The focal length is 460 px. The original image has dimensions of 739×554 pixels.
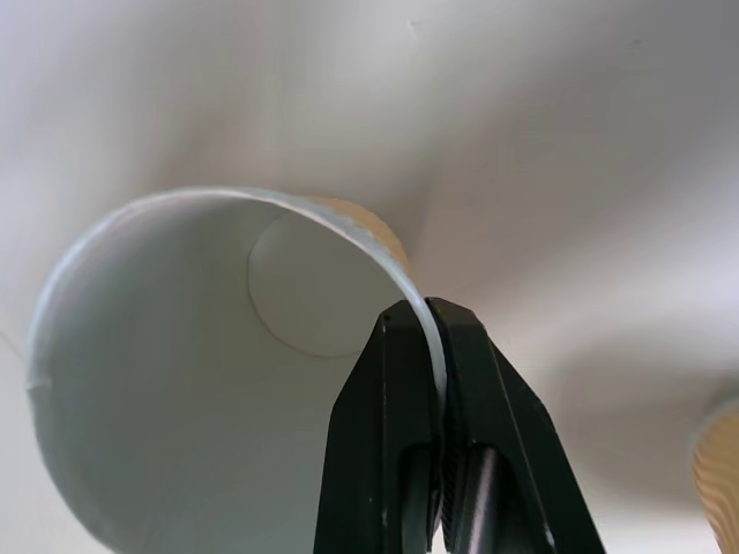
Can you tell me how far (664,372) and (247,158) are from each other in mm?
161

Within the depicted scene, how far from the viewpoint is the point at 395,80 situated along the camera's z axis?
0.14 meters

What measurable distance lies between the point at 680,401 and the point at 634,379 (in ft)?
0.05

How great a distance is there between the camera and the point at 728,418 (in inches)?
5.84

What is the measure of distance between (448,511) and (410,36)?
13.1cm

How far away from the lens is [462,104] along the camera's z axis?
142mm

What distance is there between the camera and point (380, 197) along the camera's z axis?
6.12 inches

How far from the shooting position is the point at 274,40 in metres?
0.15

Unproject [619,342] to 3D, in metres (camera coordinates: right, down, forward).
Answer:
(0.085, 0.021, 0.153)

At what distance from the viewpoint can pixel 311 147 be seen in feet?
0.51

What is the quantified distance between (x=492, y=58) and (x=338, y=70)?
1.90 inches

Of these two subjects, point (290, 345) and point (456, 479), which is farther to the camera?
point (290, 345)

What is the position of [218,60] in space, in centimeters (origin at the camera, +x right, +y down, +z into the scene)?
(-5.2, -7.5, 15.4)

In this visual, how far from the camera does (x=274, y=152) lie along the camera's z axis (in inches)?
6.22

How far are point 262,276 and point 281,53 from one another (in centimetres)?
7.4

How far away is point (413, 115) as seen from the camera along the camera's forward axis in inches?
5.75

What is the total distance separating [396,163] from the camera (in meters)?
0.15

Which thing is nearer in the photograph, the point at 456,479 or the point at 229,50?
the point at 456,479

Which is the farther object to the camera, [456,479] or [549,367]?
[549,367]

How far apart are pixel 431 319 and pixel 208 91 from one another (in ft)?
0.43

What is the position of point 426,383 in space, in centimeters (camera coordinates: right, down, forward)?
(0.8, 1.5, 6.6)
